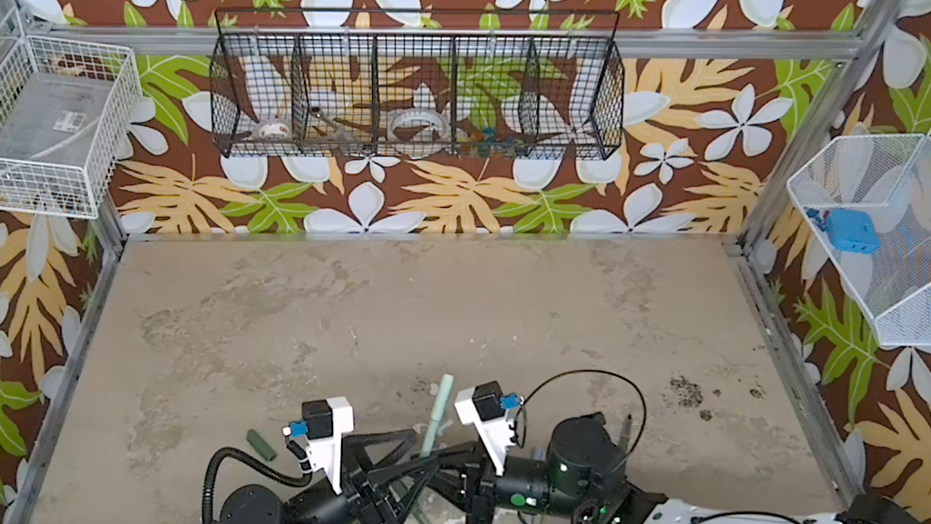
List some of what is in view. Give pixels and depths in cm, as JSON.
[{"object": "blue object in basket", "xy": [850, 232], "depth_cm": 86.7}]
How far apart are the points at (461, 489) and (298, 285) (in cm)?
54.8
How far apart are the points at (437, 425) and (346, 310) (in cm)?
45.2
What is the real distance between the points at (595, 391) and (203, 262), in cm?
72.5
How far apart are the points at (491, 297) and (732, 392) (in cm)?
40.4
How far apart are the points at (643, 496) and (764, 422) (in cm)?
44.2
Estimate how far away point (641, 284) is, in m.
1.165
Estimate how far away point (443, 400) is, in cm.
70.7
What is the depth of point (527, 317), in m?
1.114
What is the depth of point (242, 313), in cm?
112.1
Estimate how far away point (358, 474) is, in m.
0.679
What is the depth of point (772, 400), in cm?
102.0
